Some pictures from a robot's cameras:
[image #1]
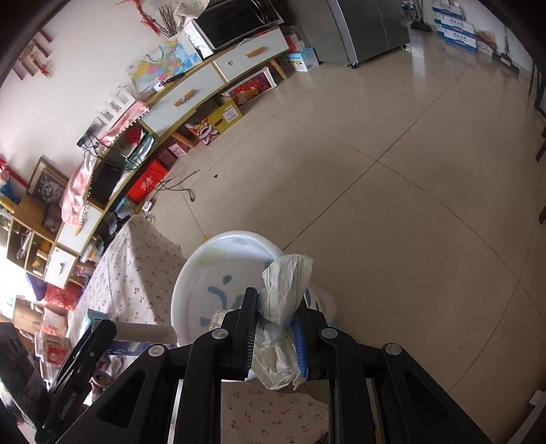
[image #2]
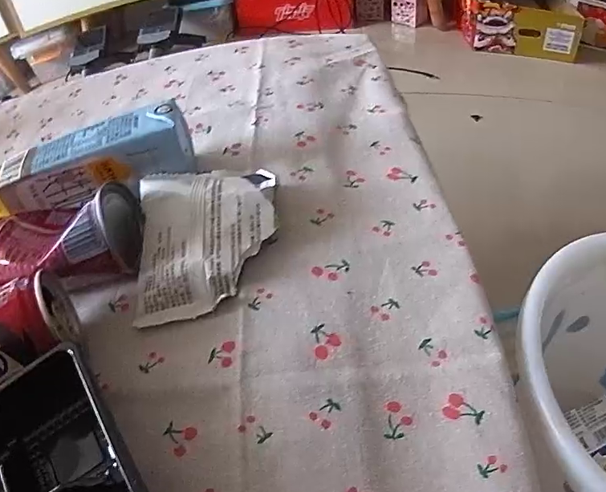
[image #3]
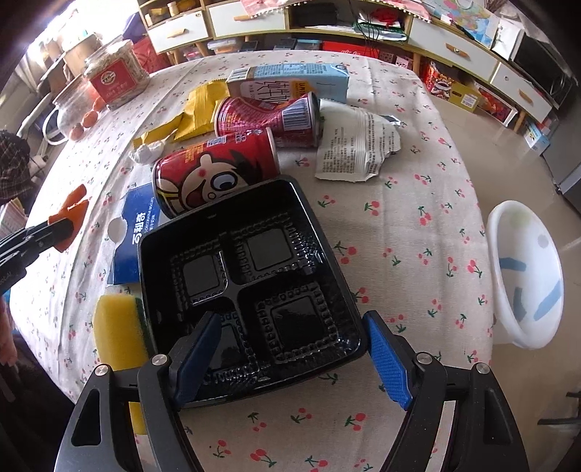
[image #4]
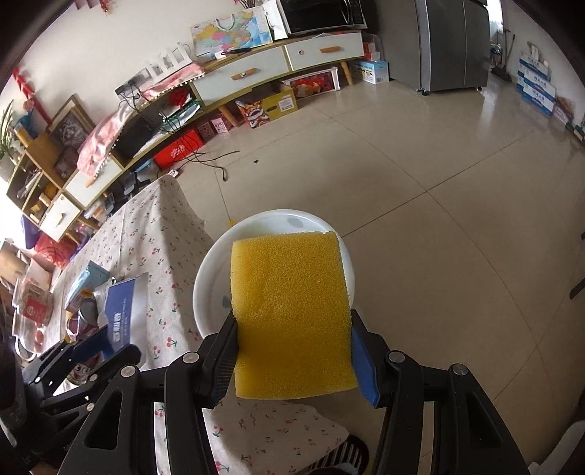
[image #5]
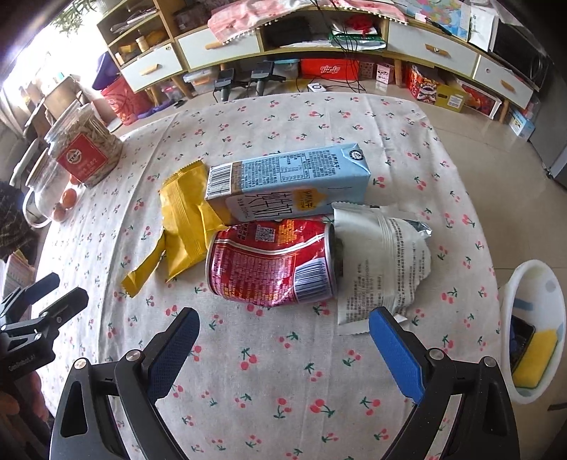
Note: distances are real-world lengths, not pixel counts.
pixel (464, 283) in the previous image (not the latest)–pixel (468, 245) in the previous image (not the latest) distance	11.7 cm
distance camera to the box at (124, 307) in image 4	15.0 cm
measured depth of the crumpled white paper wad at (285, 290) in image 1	10.7 cm
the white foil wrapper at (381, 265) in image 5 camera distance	13.8 cm
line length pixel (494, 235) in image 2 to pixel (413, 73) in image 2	47.9 cm
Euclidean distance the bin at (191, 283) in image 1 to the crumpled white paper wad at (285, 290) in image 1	22.9 cm
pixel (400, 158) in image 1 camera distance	55.2 cm
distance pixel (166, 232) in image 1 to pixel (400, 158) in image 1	96.6 cm
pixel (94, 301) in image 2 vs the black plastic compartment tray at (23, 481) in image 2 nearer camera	The black plastic compartment tray at (23, 481) in image 2
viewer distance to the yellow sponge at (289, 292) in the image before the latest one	10.8 cm
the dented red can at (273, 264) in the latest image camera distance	13.8 cm
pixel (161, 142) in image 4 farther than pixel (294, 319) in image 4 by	84.0 cm
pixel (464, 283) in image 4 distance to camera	44.6 cm
